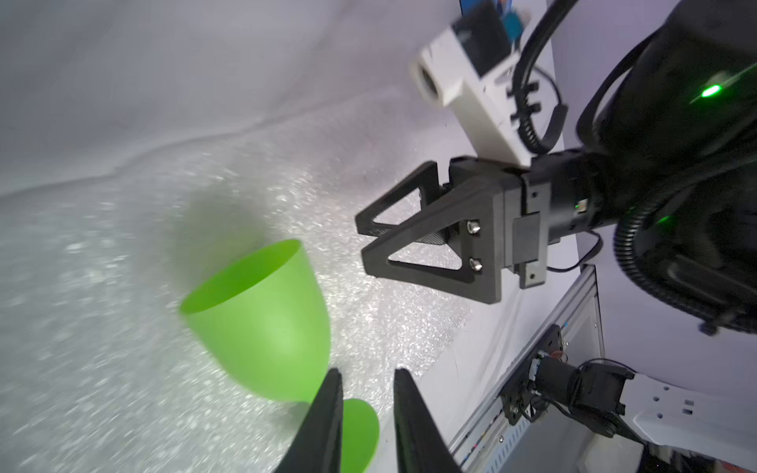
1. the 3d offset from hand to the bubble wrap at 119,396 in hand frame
Left: 17 centimetres, down: 9 centimetres, forward: 5 centimetres
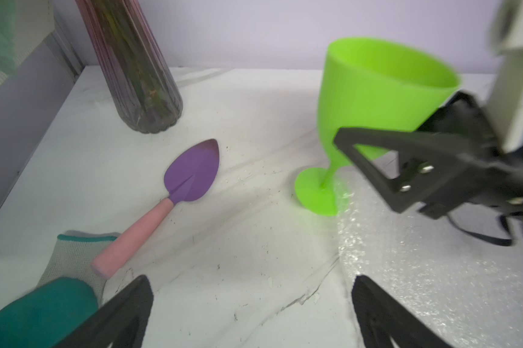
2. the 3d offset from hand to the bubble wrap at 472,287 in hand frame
Right: 27 centimetres, down: 15 centimetres, forward: 11 centimetres
